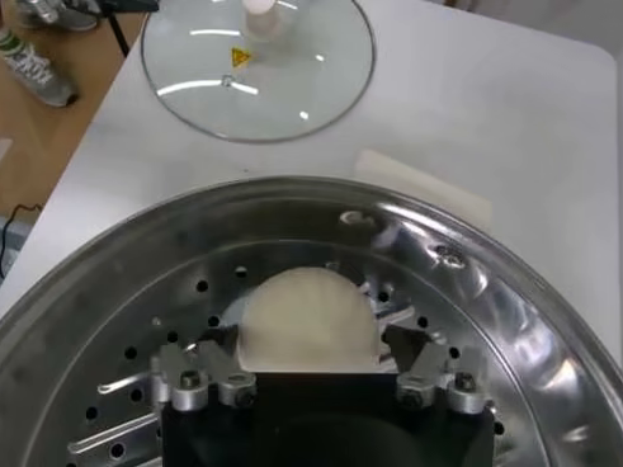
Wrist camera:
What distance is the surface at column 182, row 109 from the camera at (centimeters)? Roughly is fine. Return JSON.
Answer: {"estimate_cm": 47}
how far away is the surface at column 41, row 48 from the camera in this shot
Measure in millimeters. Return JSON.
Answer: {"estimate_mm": 1400}
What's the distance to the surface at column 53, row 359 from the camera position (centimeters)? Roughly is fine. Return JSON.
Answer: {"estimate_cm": 20}
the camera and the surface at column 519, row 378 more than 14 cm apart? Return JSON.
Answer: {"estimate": true}
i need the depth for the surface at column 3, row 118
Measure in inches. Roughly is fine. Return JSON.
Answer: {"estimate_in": 51}
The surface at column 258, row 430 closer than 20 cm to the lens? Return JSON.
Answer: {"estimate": true}
